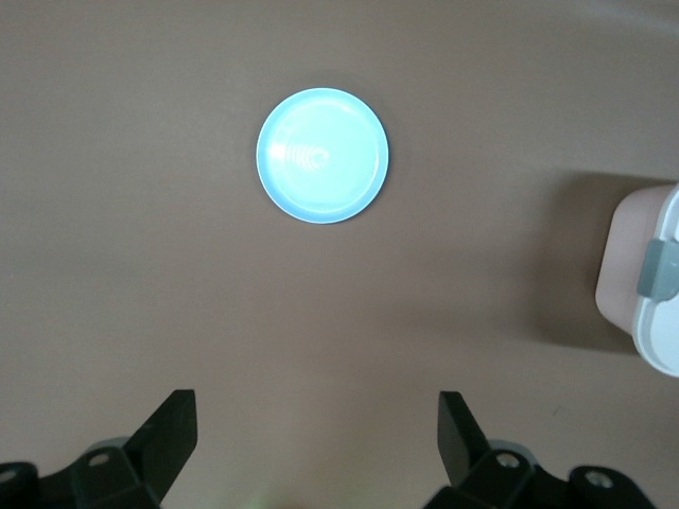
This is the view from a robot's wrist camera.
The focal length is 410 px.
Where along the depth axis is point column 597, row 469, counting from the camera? 99 millimetres
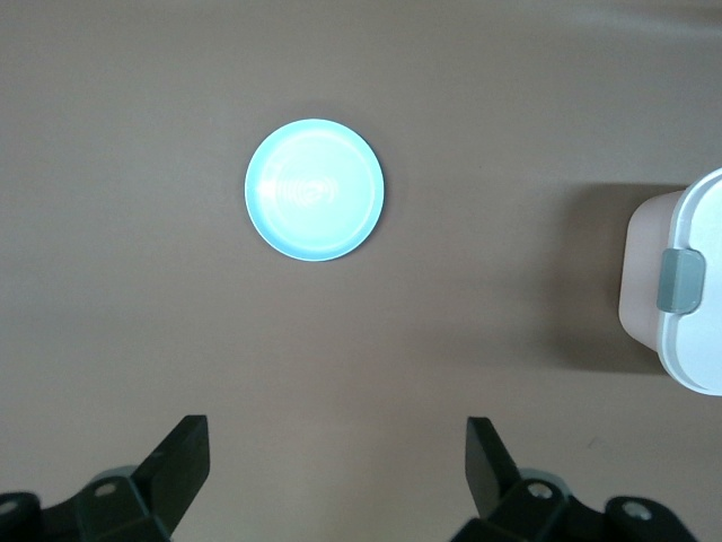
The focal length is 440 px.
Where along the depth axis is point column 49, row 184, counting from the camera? 609 millimetres
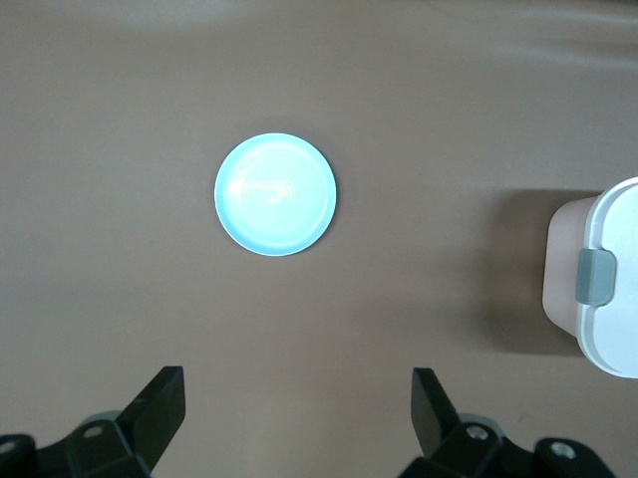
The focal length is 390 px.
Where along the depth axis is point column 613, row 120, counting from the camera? 576 millimetres
